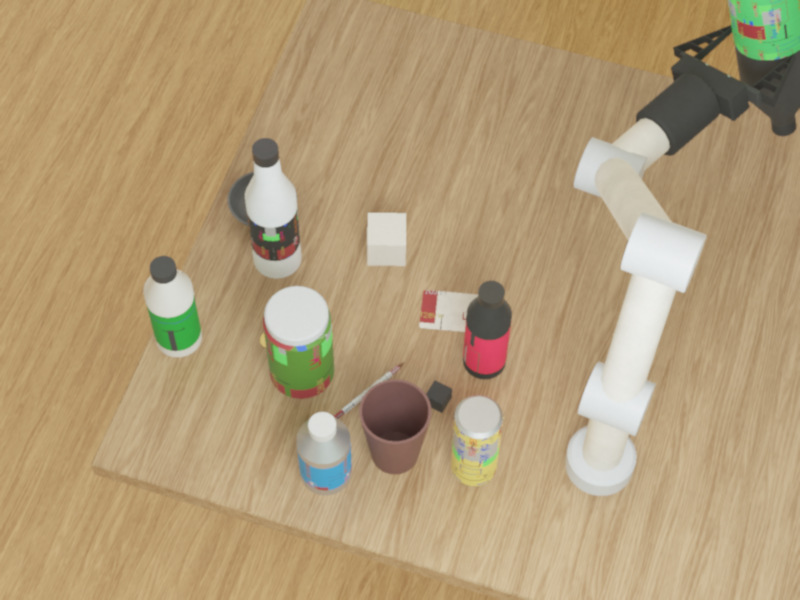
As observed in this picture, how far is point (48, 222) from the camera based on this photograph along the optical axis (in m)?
2.960

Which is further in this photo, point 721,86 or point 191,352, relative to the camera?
point 191,352

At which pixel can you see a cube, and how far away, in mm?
(386, 239), 1950 mm

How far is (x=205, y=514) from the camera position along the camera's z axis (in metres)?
2.664

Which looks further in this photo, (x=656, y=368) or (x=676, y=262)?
(x=656, y=368)

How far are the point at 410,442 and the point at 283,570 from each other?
0.933 meters

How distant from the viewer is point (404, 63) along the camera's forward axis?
215.0 centimetres

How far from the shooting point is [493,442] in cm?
174.3

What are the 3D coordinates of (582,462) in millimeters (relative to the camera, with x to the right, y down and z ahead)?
(208, 185, 1812)

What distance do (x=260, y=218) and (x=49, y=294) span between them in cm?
112.3

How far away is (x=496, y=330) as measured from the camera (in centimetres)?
180.8

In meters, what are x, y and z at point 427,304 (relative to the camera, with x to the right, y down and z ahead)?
(0.034, 0.006, 1.957)

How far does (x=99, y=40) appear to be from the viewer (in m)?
3.182

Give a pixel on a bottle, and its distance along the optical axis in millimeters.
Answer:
(487, 332), 1808 millimeters

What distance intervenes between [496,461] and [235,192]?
19.65 inches

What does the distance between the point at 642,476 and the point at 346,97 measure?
65.2 cm

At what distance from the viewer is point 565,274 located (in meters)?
1.981

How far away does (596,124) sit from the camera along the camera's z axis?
6.889ft

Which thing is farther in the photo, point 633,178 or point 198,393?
point 198,393
